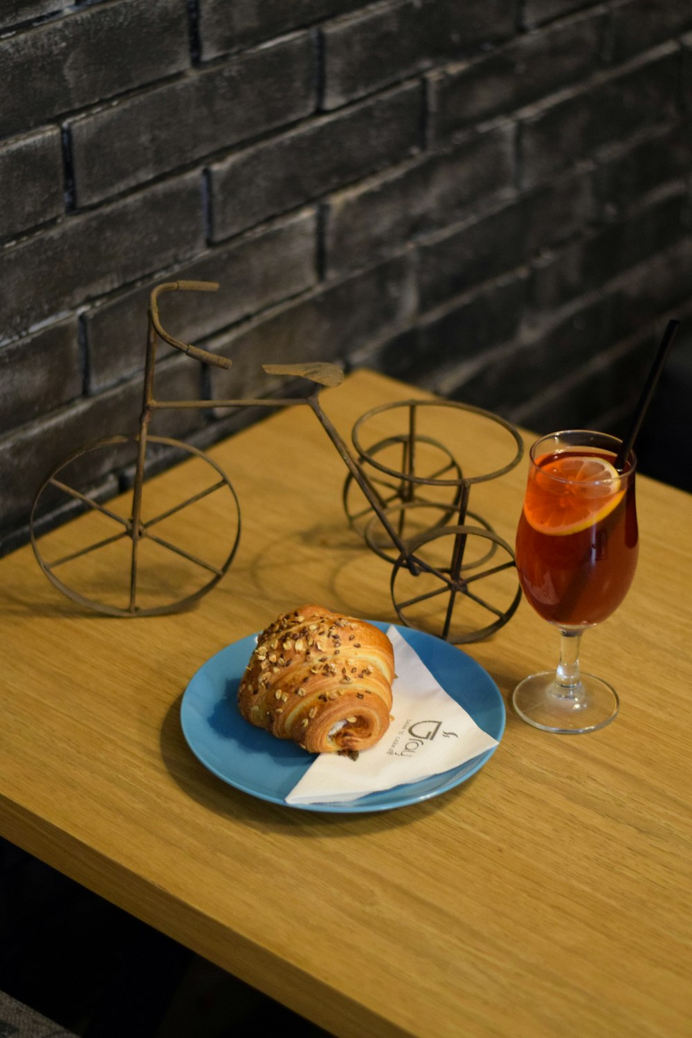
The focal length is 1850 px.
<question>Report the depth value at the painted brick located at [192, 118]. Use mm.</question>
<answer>roughly 1370 mm</answer>
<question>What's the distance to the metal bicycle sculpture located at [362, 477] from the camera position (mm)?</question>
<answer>roughly 1205 mm</answer>
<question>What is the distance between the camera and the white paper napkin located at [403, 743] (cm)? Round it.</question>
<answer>roughly 111 cm</answer>
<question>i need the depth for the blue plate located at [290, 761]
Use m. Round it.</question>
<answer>roughly 1.10 m</answer>
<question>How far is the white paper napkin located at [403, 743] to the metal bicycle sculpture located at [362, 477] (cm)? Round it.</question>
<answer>roughly 19 cm</answer>
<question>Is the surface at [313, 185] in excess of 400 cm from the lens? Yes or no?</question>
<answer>no</answer>
